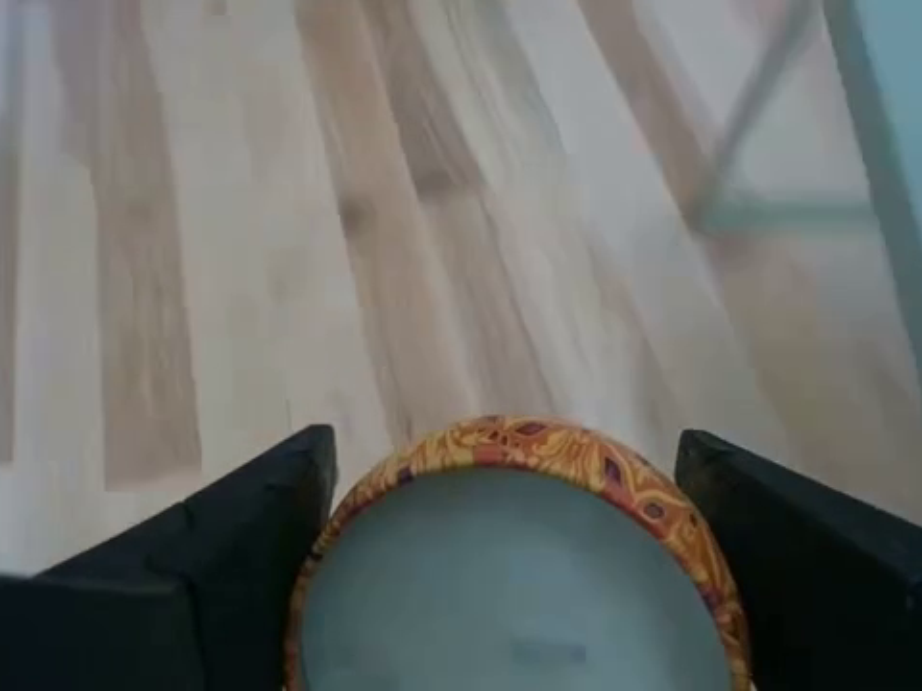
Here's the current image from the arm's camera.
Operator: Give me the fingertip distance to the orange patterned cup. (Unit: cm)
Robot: I estimate 3.2 cm.
